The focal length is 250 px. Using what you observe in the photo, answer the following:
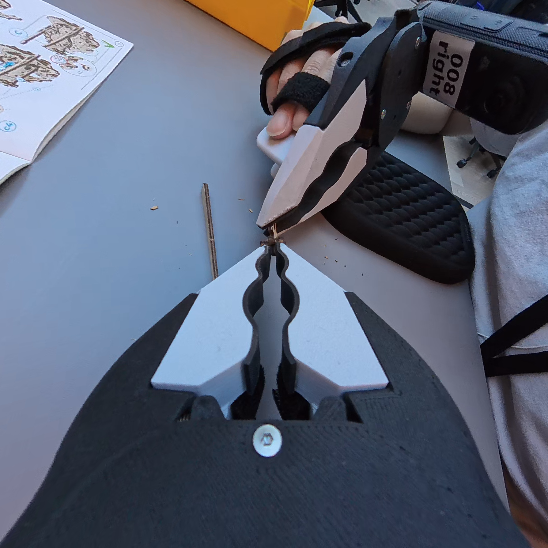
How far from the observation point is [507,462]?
7.51 inches

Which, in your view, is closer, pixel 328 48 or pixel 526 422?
pixel 328 48

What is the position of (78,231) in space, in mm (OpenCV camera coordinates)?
(-111, -25, 140)

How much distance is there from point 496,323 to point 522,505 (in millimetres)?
136

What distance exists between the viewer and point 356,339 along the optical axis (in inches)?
3.02

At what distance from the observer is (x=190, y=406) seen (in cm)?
6.1

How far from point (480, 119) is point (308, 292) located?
0.172 meters

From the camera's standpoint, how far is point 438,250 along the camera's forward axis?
0.225m

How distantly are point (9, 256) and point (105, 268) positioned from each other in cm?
4.2

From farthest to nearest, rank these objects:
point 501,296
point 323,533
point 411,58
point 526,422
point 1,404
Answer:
point 501,296, point 526,422, point 411,58, point 1,404, point 323,533

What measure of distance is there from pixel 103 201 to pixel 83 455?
146 millimetres

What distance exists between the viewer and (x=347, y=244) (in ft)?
0.703

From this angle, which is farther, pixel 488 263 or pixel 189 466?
pixel 488 263

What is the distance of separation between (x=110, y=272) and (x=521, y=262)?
312mm

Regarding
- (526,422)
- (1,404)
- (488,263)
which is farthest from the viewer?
(488,263)

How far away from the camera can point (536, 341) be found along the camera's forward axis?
18.9cm

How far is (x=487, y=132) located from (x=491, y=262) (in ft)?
0.566

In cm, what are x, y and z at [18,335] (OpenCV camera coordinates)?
(-11.7, 2.8, 11.5)

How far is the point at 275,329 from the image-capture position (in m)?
0.161

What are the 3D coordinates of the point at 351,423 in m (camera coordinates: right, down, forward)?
(0.017, 0.032, 0.053)

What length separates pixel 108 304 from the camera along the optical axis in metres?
0.132

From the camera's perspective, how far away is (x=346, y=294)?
9.5cm

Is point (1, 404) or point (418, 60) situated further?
point (418, 60)
